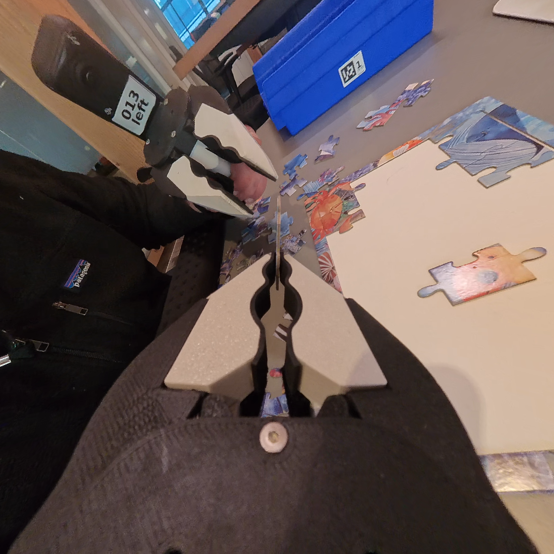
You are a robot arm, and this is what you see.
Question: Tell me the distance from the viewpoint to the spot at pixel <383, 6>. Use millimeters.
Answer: around 340 millimeters

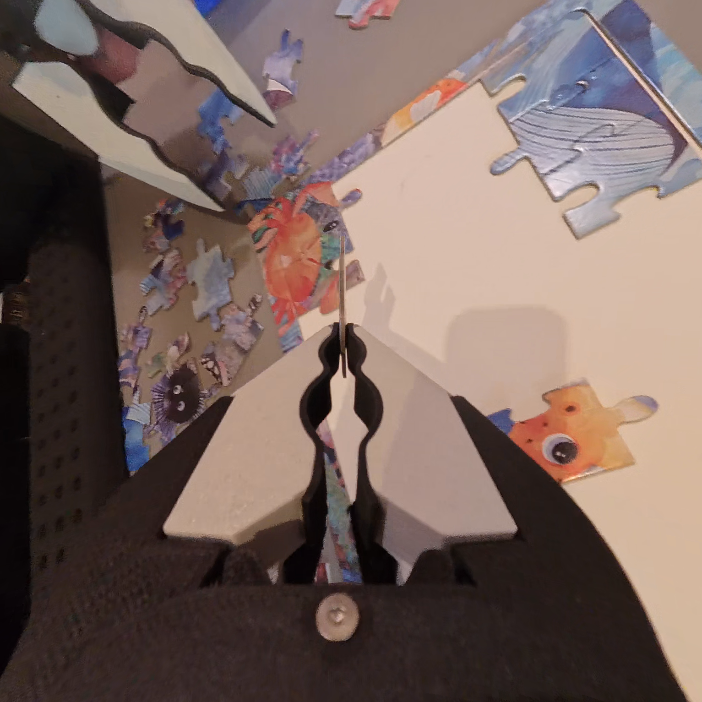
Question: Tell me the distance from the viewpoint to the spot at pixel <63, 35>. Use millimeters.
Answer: around 184 millimeters

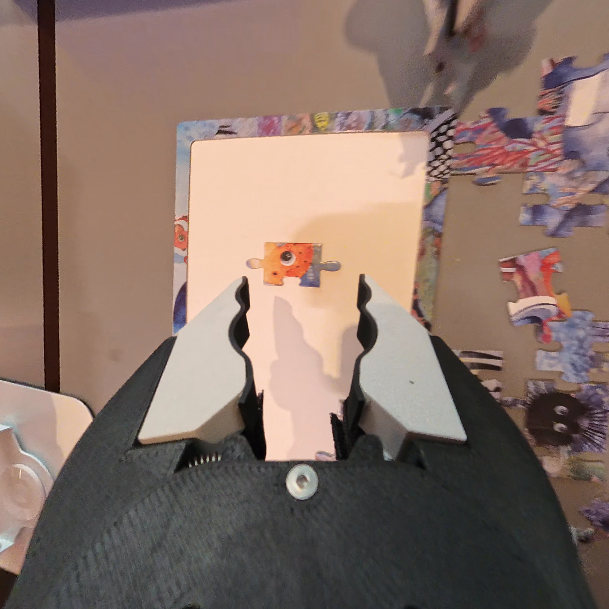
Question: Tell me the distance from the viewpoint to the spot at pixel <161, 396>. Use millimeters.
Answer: around 70 millimeters

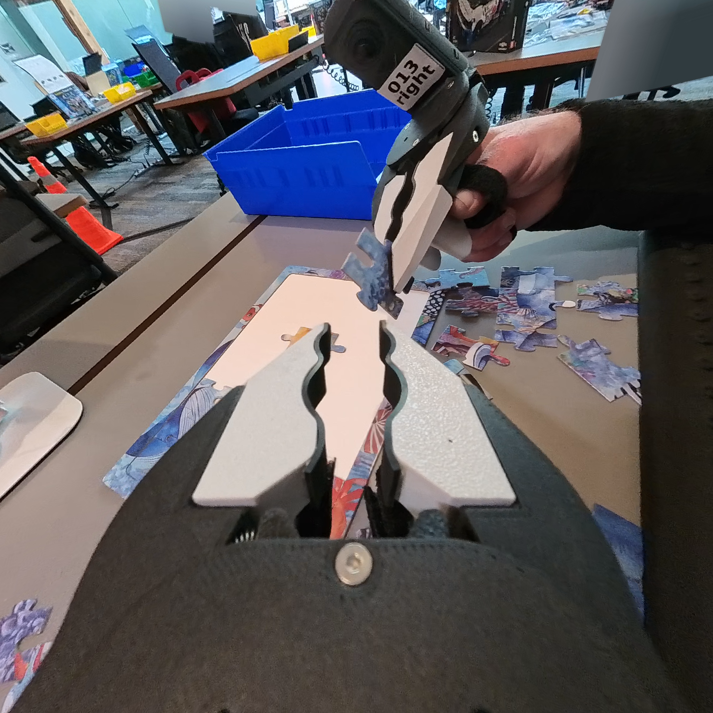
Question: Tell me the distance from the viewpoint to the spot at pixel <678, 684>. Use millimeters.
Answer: around 123 millimeters

